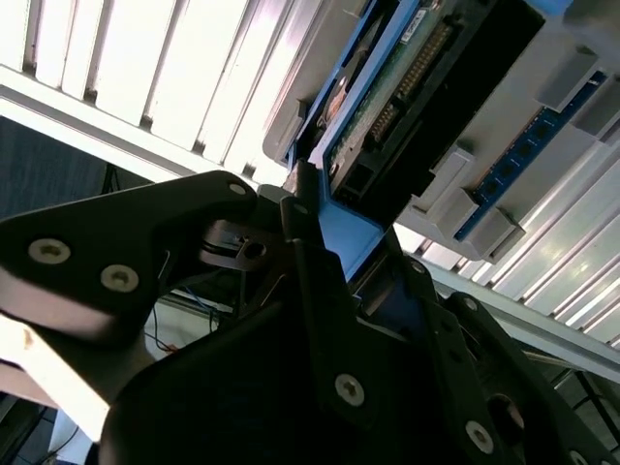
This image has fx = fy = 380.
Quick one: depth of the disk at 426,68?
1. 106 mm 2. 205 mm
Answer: 1
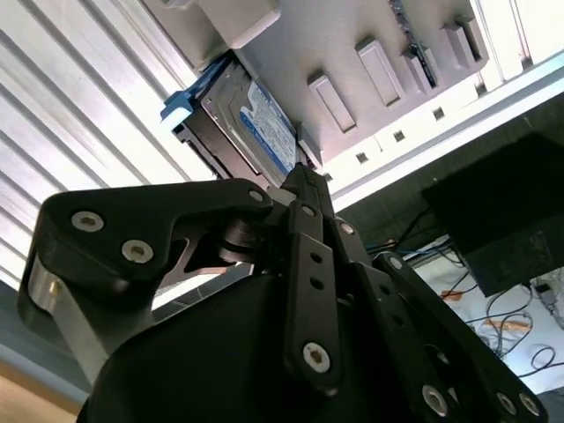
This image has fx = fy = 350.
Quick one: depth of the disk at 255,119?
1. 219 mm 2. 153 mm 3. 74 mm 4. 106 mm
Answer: 1
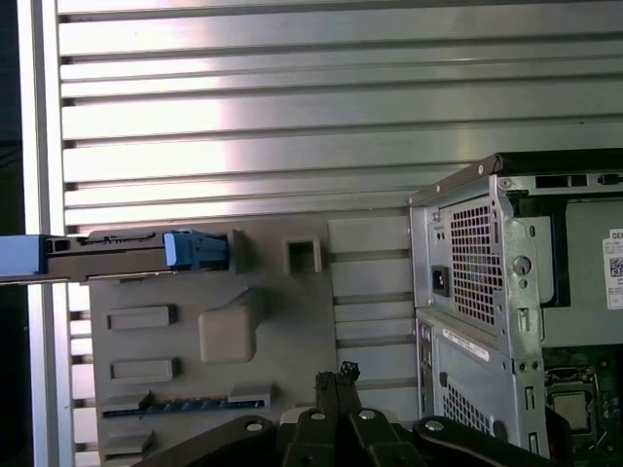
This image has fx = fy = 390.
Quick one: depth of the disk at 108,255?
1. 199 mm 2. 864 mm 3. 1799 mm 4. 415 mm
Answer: 1
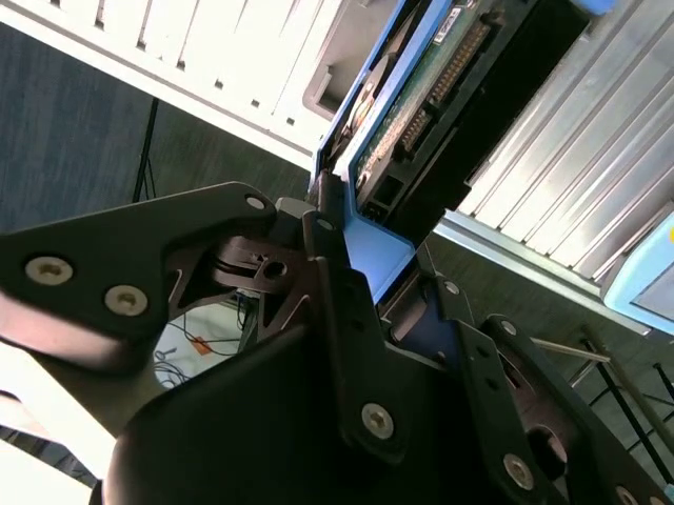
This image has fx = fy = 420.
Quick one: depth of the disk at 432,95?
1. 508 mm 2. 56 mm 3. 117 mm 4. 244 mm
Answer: 3
